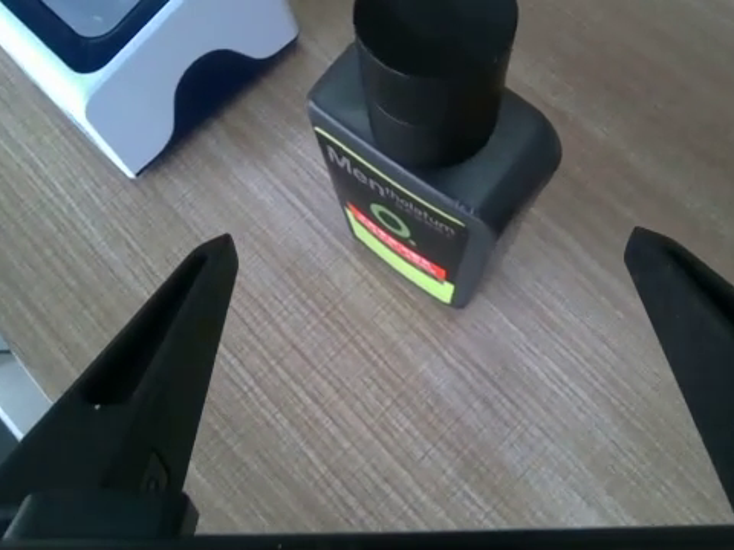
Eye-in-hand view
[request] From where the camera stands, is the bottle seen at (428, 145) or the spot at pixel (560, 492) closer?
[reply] bottle seen at (428, 145)
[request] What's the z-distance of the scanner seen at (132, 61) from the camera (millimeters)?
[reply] 201
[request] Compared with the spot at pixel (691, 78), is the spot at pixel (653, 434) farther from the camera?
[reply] No.
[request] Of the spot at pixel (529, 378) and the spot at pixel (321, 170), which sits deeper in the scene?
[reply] spot at pixel (321, 170)
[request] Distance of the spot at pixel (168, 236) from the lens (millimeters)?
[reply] 237
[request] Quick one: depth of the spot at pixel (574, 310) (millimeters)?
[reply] 208
